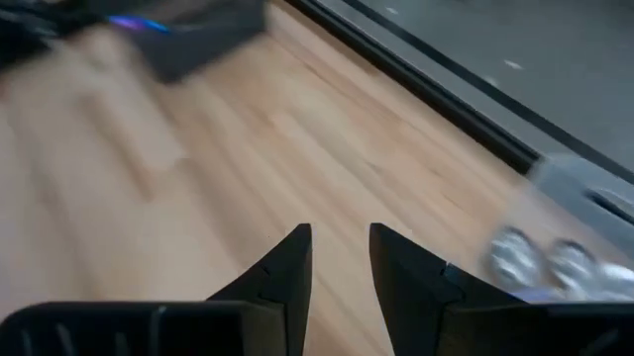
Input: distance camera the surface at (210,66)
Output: 428 mm
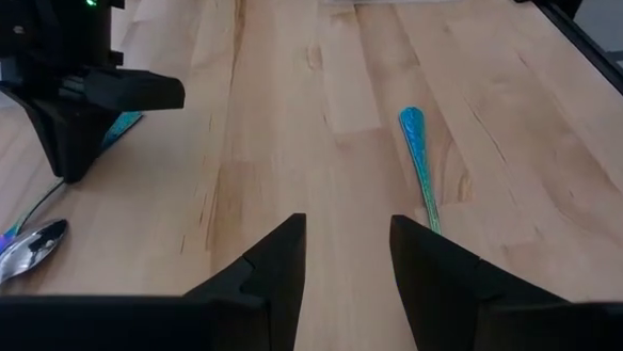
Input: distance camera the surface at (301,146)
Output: 281 mm
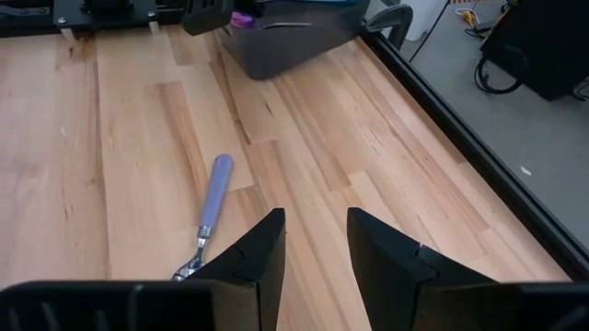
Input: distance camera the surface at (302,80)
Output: 407 mm
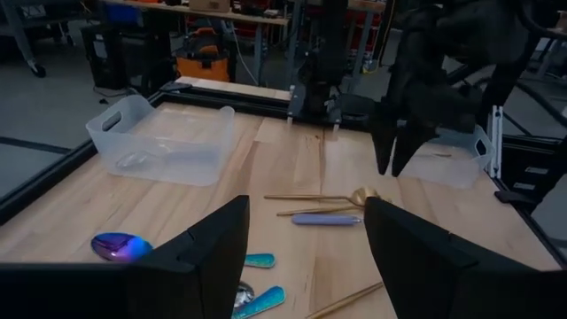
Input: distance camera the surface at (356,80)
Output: 3419 mm
